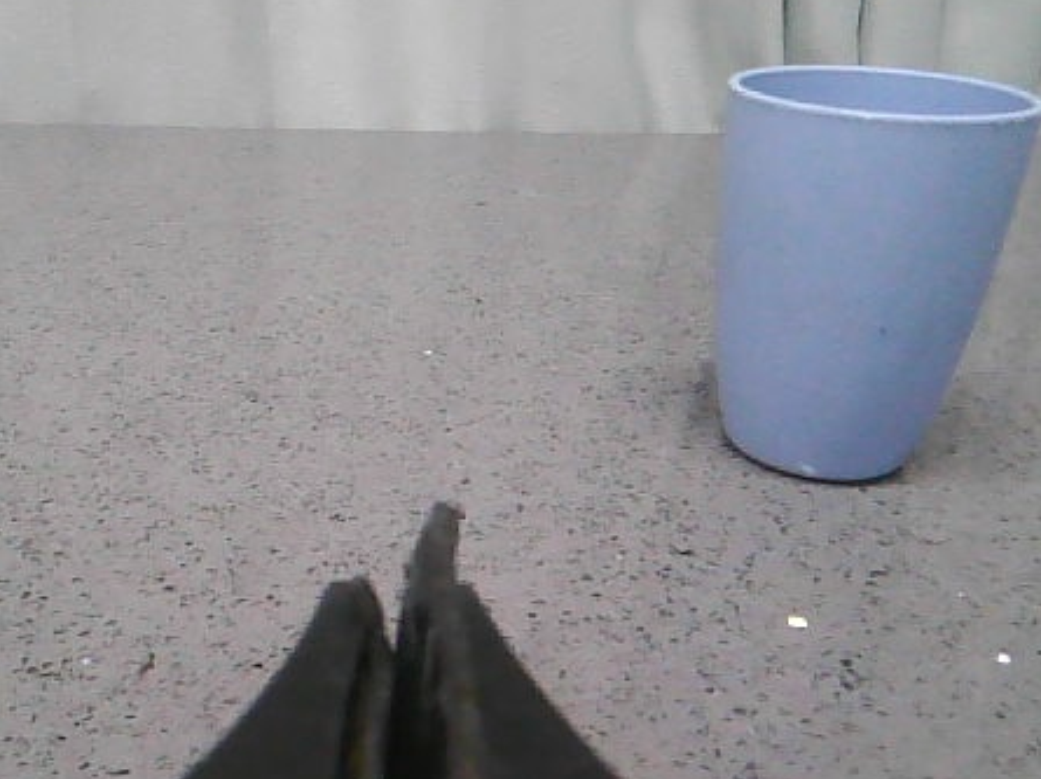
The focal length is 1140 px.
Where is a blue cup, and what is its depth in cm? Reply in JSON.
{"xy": [869, 265], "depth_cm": 29.2}
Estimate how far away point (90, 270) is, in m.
0.49
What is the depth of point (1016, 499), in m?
0.33
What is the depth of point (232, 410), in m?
0.37
